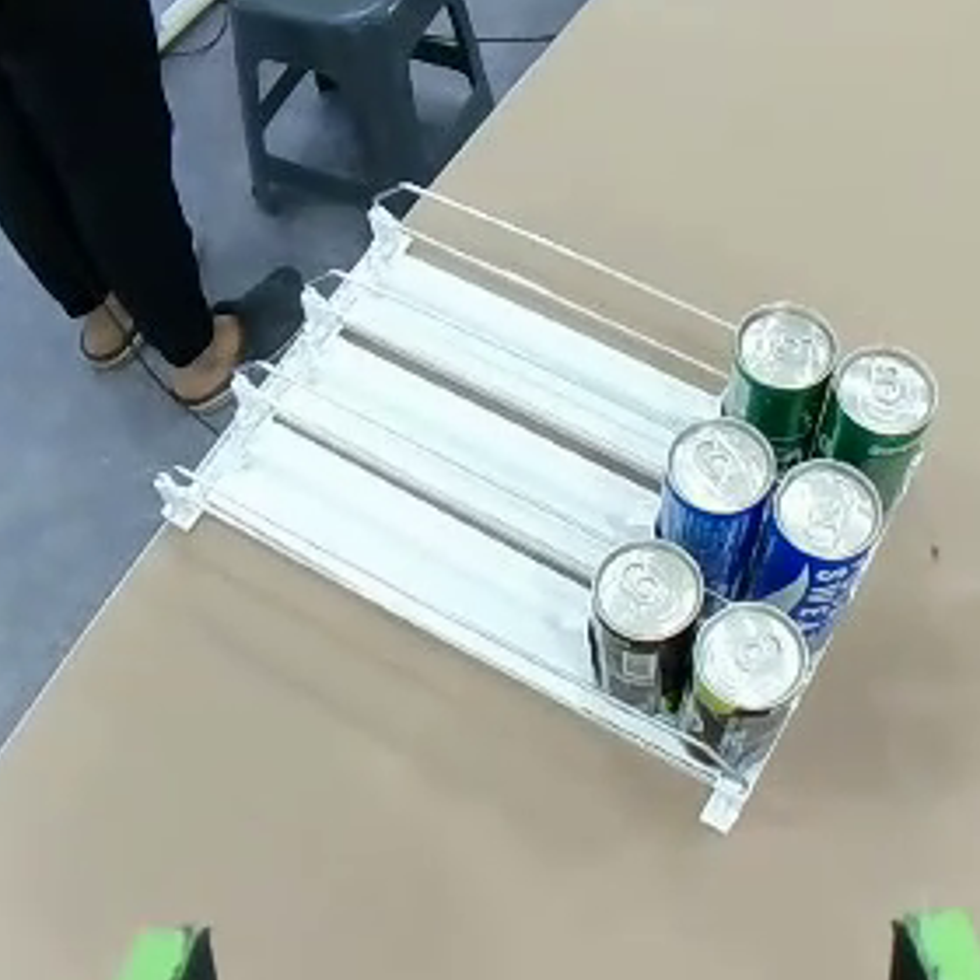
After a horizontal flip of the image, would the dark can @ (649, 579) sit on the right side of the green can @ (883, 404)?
yes
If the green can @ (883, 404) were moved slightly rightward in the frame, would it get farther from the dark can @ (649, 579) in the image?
yes
